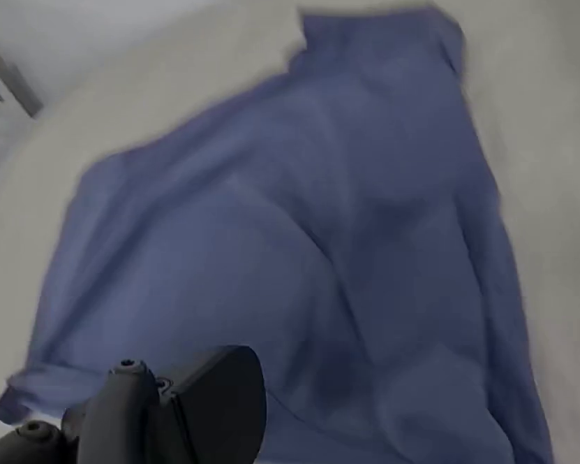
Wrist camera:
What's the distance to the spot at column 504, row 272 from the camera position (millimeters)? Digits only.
230
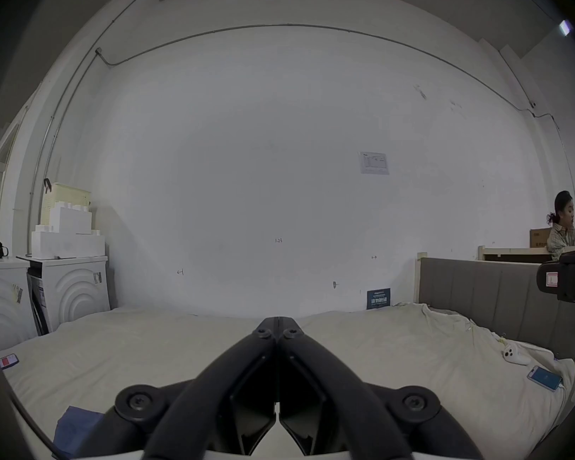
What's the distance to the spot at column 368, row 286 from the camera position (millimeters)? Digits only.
1197
